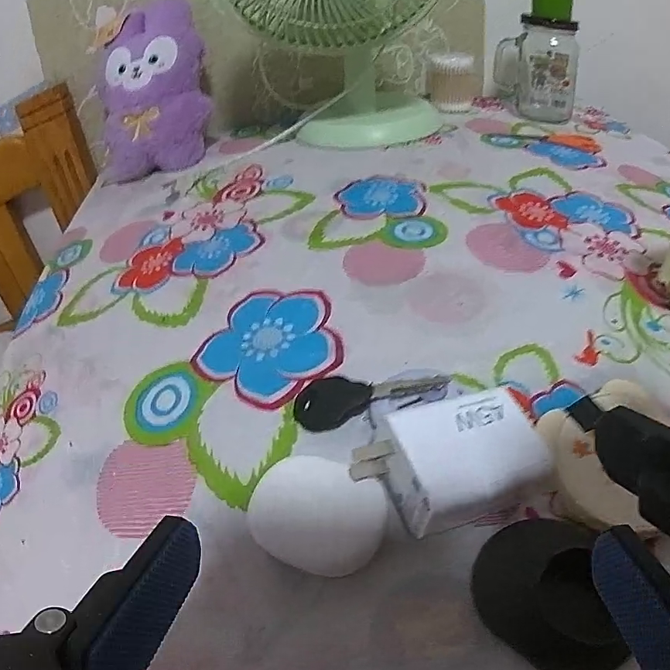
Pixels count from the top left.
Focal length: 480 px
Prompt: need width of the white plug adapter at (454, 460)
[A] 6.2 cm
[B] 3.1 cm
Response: [A]

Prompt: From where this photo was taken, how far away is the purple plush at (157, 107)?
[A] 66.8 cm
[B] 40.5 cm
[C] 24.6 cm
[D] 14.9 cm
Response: [B]

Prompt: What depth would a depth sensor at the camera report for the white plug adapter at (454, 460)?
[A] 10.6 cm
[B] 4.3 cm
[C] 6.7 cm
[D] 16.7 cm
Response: [D]

